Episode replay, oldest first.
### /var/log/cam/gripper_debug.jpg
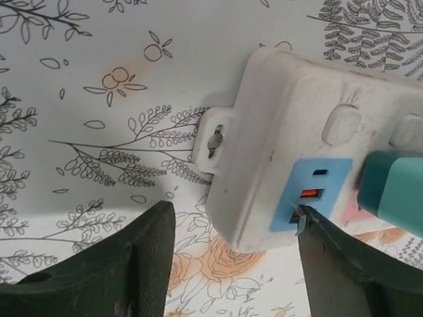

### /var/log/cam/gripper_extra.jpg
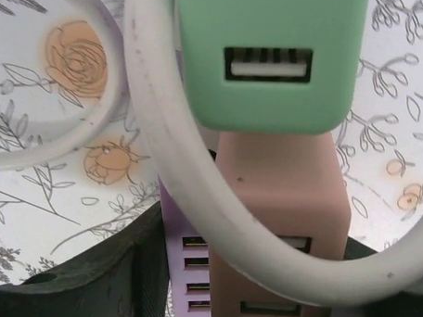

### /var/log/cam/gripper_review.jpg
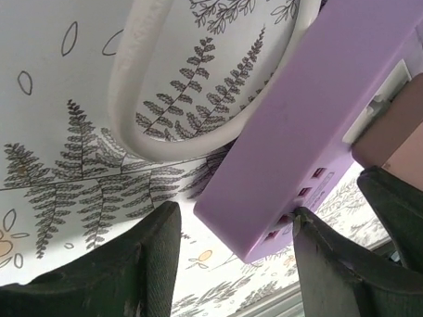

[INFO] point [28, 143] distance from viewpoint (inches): 4.0
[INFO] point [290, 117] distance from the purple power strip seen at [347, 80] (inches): 0.9
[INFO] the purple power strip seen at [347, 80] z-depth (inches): 4.6
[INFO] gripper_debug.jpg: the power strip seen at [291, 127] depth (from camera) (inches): 4.9
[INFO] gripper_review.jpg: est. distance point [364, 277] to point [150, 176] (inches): 3.4
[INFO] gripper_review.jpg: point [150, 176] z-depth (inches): 5.4
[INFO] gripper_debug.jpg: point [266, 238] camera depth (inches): 5.8
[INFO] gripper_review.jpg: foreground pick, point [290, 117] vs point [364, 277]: point [364, 277]
